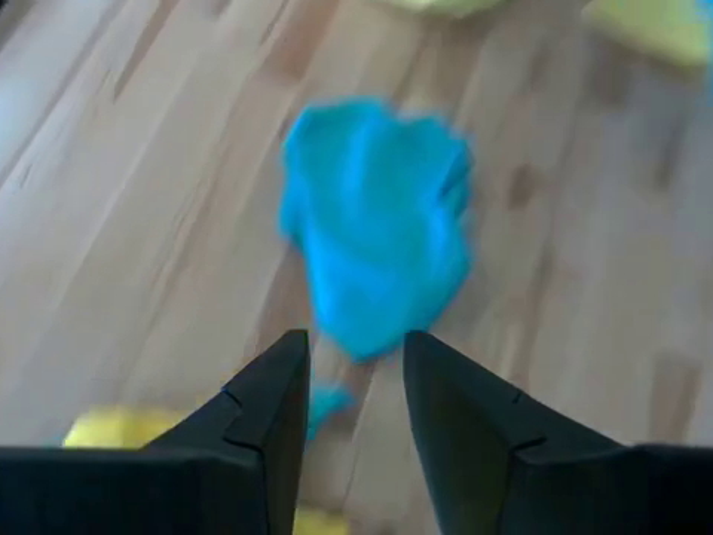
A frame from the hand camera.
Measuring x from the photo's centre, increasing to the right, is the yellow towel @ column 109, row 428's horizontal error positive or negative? negative
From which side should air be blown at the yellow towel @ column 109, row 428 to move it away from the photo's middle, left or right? right
